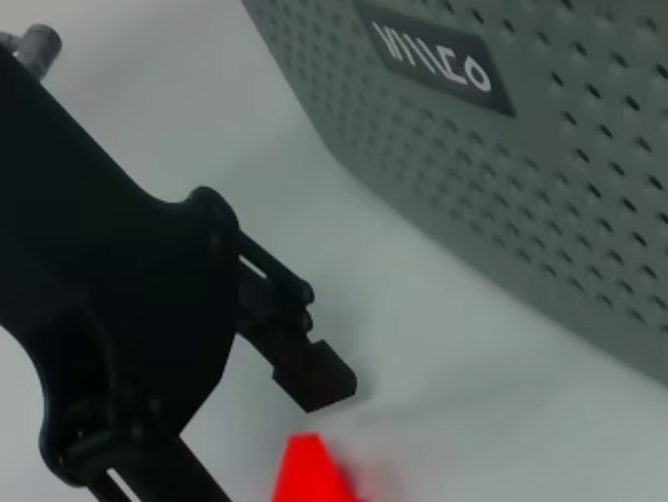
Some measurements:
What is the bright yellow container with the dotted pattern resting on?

The container is grey, not yellow; it's on a pale surface.

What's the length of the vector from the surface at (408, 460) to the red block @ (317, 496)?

0.030 m

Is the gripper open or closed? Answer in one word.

Open

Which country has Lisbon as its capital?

Portugal

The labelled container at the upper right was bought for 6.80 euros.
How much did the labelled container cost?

6.80 euros

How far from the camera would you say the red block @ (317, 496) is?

0.319 m

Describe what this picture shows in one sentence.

A black robot gripper reaches over a pale surface, with a grey dotted container with a label at the upper right and a bright red object at the bottom edge.

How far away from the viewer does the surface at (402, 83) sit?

0.309 m

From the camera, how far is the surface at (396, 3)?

0.279 m

